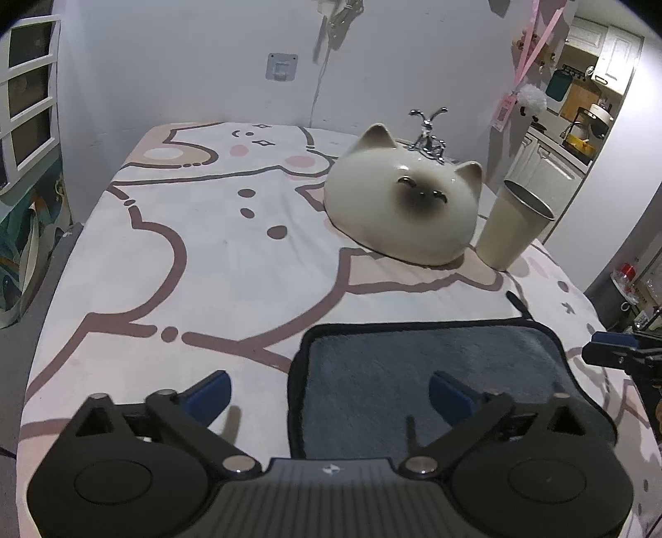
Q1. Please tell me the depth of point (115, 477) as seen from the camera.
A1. ~5 cm

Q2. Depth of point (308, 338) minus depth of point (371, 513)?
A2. ~17 cm

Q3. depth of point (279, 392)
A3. ~19 cm

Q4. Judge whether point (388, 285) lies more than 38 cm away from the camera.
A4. no

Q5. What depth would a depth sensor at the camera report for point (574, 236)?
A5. ~137 cm

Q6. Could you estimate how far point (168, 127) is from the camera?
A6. ~45 cm

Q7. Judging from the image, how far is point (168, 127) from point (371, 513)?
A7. ~63 cm

